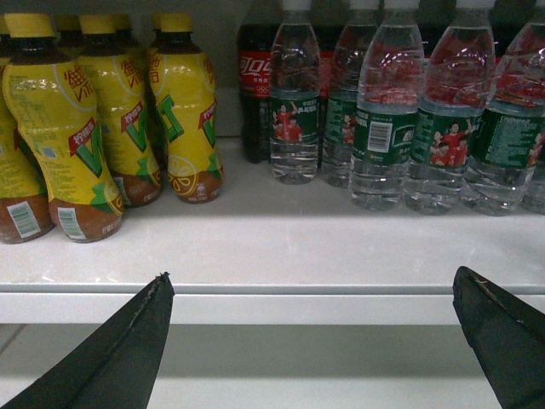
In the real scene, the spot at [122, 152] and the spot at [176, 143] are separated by 6.0 cm, point to point.
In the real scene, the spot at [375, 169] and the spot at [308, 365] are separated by 30.8 cm, point to point.
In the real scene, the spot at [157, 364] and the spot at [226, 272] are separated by 23.1 cm, point to point.
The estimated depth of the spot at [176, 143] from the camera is 37.9 cm.
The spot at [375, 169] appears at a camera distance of 37.9 cm.
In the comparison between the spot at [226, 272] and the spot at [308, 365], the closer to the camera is the spot at [226, 272].
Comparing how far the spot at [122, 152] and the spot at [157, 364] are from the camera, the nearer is the spot at [157, 364].
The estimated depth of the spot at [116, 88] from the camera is 33.6 cm.
